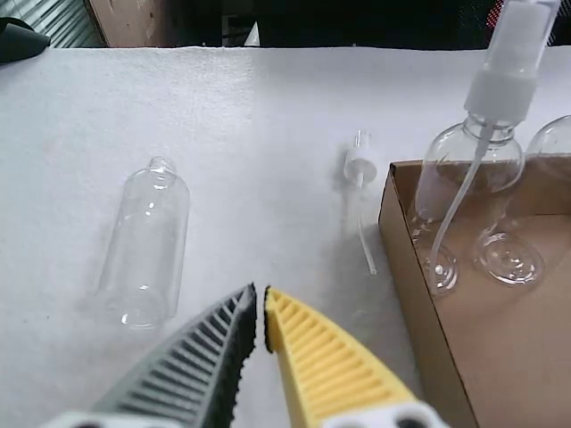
Question: Length of the straight line joining the surface at (333, 146) and the topless bottle at pixel (146, 242) (inches)? Round it.
Answer: 6 inches

Question: Please report the distance between the lens and the topless bottle at pixel (146, 242). (Unit: inches) Round it.
Answer: 10 inches

Question: Range to the surface at (482, 80) (inches)? Round it.
Answer: 6 inches

Question: How do the surface at (449, 242) and the surface at (344, 153) compare, which is closer to the camera?
Answer: the surface at (449, 242)

Question: How far do you reckon the surface at (482, 80) is from the surface at (230, 80) (inches)? Round it.
Answer: 11 inches

Question: Which is closer to where the photo was taken from, the surface at (230, 80) or the surface at (333, 146)?
Answer: the surface at (333, 146)

Question: Where along the depth axis is the surface at (211, 118), counting from the camera (inches)? Round it.
Answer: 14 inches

Question: Give the depth of the surface at (293, 265) relative to the camera. (Unit: inches) Round it.
Answer: 10 inches

